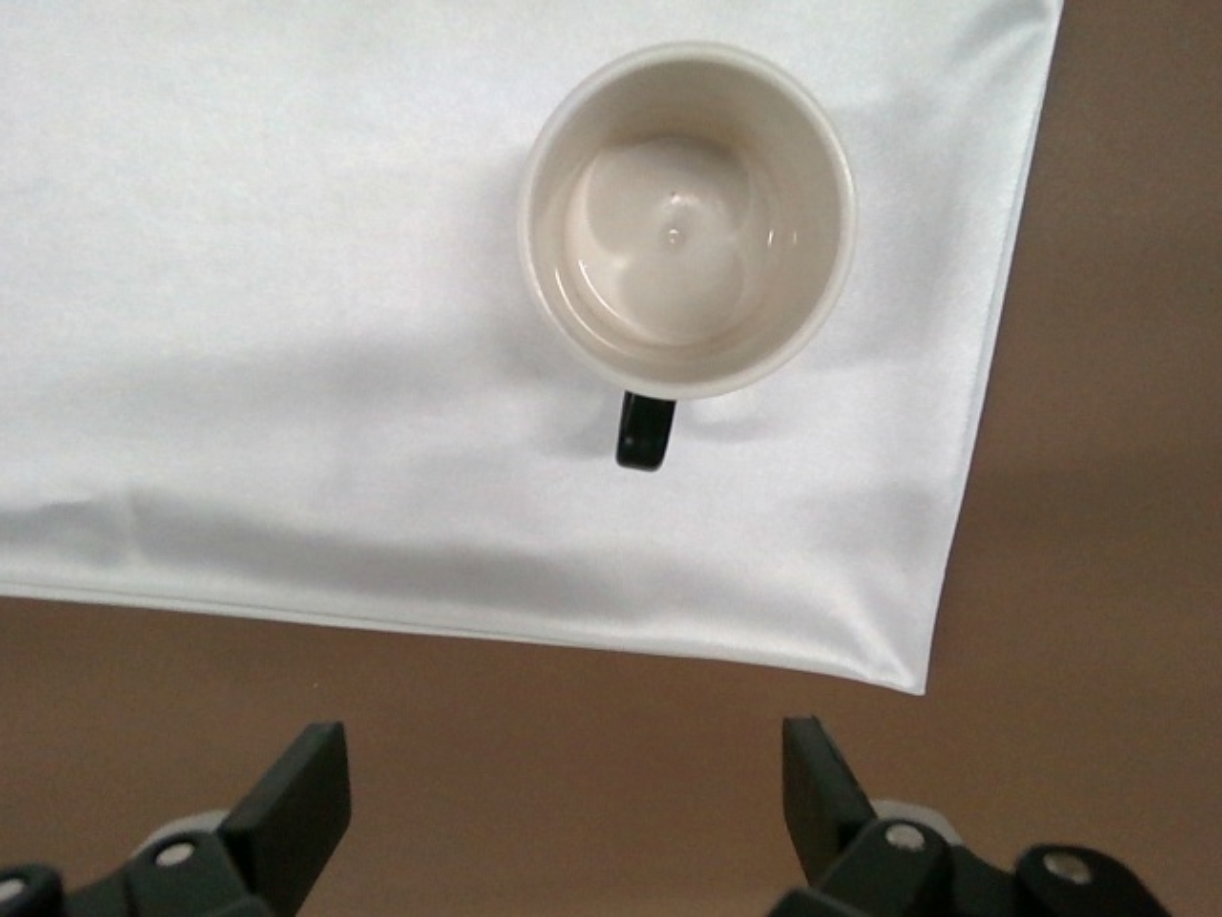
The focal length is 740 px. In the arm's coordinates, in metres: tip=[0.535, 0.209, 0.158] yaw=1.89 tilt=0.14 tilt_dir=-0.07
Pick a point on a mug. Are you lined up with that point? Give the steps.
Mug: pixel (688, 230)
Going straight down, the gripper lands at: (605, 513)
Error right in the image ≈ 0.034 m
Error up in the image ≈ 0.114 m
Image right, in the arm's axes = (cos(yaw), sin(yaw)) = (cos(1.89), sin(1.89)) = (-0.314, 0.949)
Image up, in the arm's axes = (-sin(yaw), cos(yaw)) = (-0.949, -0.314)
Move = error right × image right + error up × image up = 0.034 × (-0.314, 0.949) + 0.114 × (-0.949, -0.314) = (-0.119, -0.004) m
Target = tip + move = (0.535, 0.209) + (-0.119, -0.004) = (0.416, 0.205) m
Distance to move = √((-0.119)² + (-0.004)²) = 0.119 m
Lined up (within 0.02 m)? 0.119 ≥ 0.02, so no
